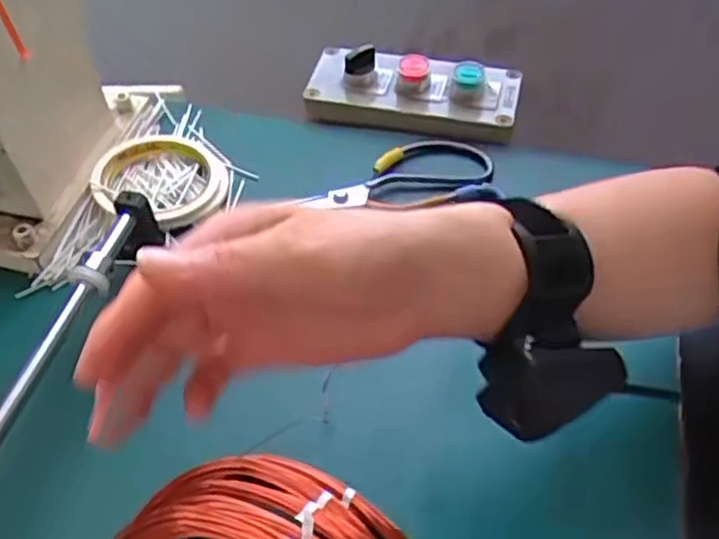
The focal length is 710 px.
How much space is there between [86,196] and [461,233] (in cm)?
34.0

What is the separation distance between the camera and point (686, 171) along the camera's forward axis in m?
0.355

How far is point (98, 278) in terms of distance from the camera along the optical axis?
1.389ft

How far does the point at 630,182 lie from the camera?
34.0 cm

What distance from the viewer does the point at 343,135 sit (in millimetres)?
622

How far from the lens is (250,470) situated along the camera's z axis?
0.384 m

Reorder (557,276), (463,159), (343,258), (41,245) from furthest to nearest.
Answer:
(463,159) > (41,245) > (557,276) > (343,258)

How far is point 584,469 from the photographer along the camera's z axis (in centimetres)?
38.6

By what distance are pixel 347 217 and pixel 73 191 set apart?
0.341 meters

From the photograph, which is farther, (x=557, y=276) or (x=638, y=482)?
(x=638, y=482)

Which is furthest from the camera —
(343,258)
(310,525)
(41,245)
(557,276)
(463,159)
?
(463,159)

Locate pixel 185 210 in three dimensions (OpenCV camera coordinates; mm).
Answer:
(-126, -43, 517)

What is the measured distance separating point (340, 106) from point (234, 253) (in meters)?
0.391

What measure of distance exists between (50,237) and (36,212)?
2.9 centimetres

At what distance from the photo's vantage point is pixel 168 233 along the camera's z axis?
0.505 metres

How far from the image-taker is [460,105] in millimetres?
584

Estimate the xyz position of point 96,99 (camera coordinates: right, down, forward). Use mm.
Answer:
(-198, -129, 538)

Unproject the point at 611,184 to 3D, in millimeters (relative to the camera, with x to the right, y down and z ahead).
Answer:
(118, -40, 333)

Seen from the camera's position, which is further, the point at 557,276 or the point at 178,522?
the point at 178,522

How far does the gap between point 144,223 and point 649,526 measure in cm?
36.3

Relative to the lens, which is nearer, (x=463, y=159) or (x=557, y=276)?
(x=557, y=276)

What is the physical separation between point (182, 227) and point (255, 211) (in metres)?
0.275

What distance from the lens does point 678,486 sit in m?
0.379
